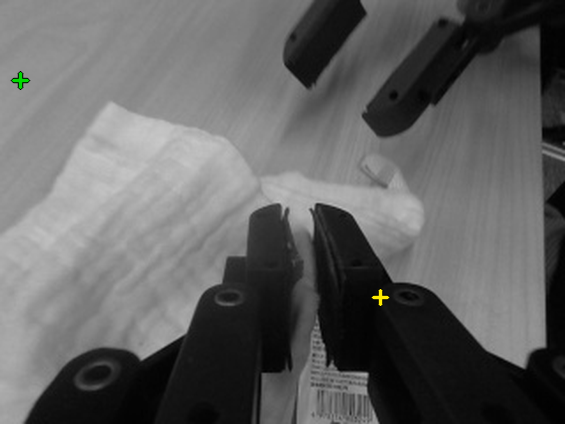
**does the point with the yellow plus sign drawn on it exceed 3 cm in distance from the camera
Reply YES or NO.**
YES

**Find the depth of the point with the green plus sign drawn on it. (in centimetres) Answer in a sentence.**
It's about 16.5 cm away.

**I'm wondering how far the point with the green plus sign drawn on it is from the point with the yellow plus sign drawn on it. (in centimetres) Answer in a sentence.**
They're about 18.2 cm apart.

